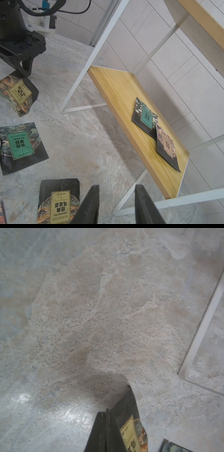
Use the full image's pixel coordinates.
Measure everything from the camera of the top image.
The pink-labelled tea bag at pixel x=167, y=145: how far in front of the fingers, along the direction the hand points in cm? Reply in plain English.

For the fingertips to be even with the pink-labelled tea bag at pixel x=167, y=145, the arm must advance 16.7 centimeters.

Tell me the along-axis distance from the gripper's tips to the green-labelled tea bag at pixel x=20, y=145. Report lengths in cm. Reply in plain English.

Along where the gripper points, the separation between its tips and the green-labelled tea bag at pixel x=20, y=145 is 14.3 centimeters.

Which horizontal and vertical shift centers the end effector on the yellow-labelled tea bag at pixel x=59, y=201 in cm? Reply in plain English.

Before approaching the yellow-labelled tea bag at pixel x=59, y=201, the arm must first move 11.2 centimeters left and 15.7 centimeters down.

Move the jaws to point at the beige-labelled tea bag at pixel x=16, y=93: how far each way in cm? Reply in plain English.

For the TCP to aim directly at the beige-labelled tea bag at pixel x=16, y=93, the required in-plane correction is 21.8 centimeters left and 1.4 centimeters up.

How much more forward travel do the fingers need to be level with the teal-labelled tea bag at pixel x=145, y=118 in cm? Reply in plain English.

Along the gripper's pointing direction, the teal-labelled tea bag at pixel x=145, y=118 lies ahead of the fingertips by 20.0 centimeters.

